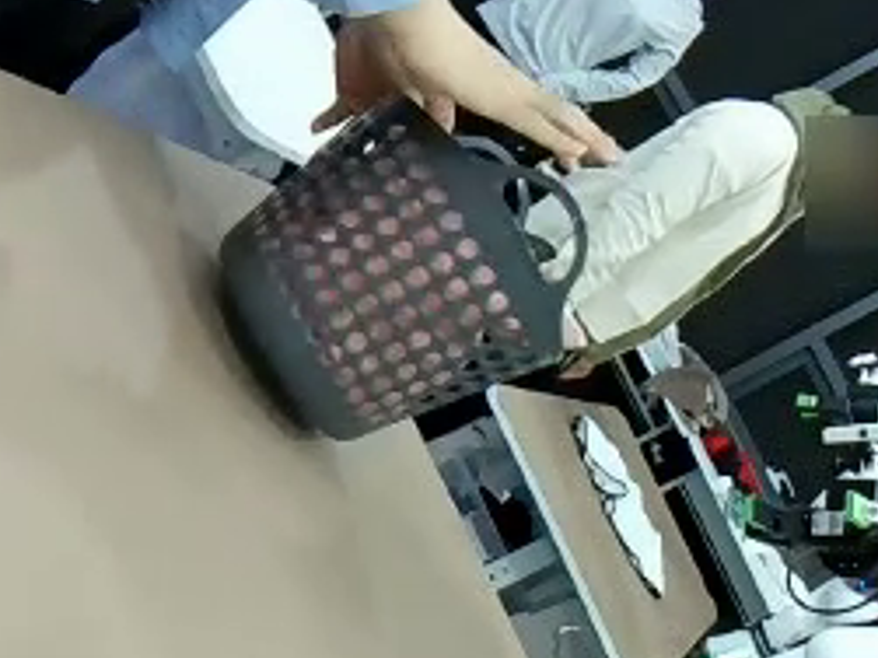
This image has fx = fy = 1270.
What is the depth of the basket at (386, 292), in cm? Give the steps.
Real size ≈ 22.3 cm
Edge pixels: (348, 127), (455, 397)
Size in the image = √((455 − 348)² + (397 − 127)²) = 290 px
Depth = focal length × real size / size in the image = 1270 × 22.3 / 290 = 97.7 cm
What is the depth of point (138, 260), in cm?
89.8
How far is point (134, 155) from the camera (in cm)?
97.3
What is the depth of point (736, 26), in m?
4.87
